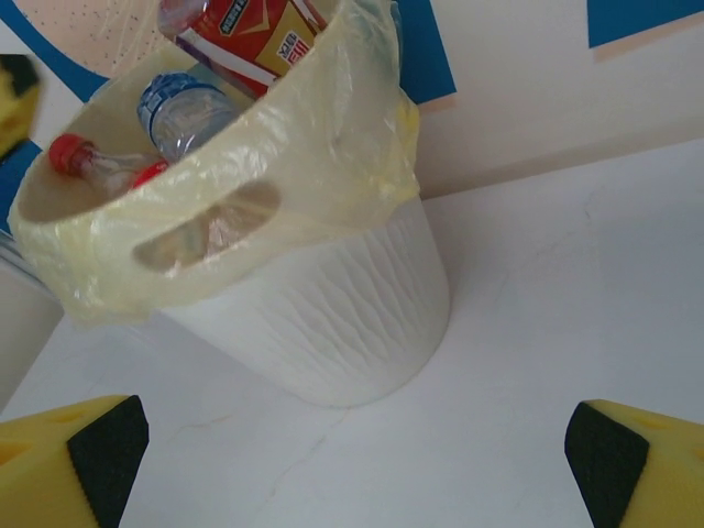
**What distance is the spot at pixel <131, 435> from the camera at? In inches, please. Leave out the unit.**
3.5

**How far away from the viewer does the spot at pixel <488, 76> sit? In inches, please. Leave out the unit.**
17.0

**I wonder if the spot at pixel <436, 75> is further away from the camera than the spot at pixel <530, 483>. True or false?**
true

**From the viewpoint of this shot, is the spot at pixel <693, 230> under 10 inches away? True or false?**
false

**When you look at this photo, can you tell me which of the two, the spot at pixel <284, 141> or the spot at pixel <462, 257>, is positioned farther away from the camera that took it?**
spot at pixel <462, 257>

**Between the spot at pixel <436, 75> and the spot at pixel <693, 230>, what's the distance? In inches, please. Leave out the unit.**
10.9

